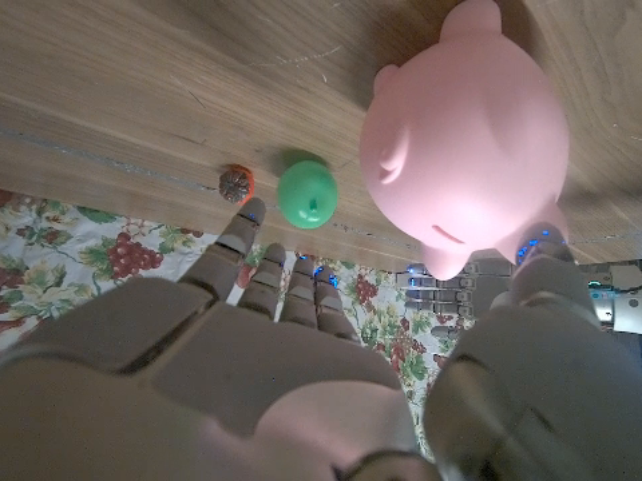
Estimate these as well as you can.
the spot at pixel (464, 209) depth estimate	15 cm.
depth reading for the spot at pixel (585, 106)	22 cm.
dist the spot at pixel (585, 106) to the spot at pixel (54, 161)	58 cm.
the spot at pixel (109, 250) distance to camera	60 cm.
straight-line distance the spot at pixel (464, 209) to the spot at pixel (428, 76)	6 cm.
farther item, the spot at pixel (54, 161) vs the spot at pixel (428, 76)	The spot at pixel (54, 161).
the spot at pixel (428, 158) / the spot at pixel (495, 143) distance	3 cm.
